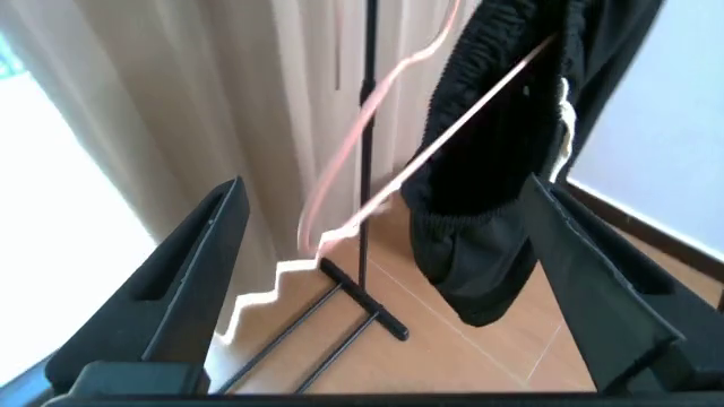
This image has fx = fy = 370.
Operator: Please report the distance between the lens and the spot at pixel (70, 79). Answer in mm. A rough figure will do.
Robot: 523mm
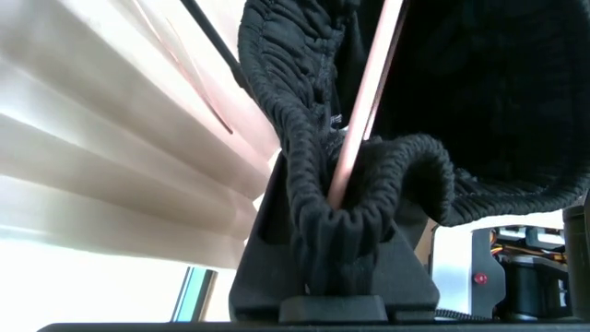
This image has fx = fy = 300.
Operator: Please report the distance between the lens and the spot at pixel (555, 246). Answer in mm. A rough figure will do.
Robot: 830mm
